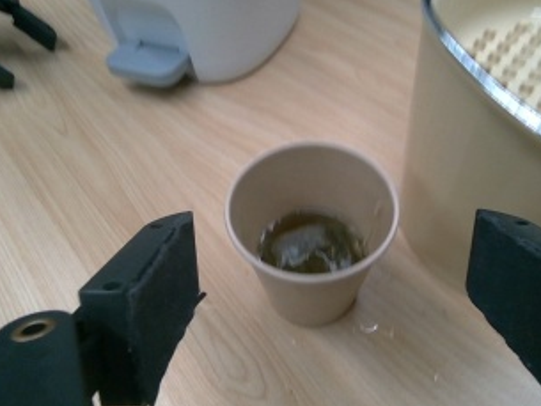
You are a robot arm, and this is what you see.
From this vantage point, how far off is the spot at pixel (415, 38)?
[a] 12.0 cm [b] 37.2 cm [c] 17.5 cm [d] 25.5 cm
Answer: b
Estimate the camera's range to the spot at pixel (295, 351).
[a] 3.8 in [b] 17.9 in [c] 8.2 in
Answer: c
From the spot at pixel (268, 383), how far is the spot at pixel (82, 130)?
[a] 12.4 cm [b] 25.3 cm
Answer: b
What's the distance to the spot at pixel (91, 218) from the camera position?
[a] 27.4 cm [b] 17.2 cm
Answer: a
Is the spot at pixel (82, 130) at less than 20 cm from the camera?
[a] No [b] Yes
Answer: a
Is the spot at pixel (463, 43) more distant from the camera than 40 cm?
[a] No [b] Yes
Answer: a
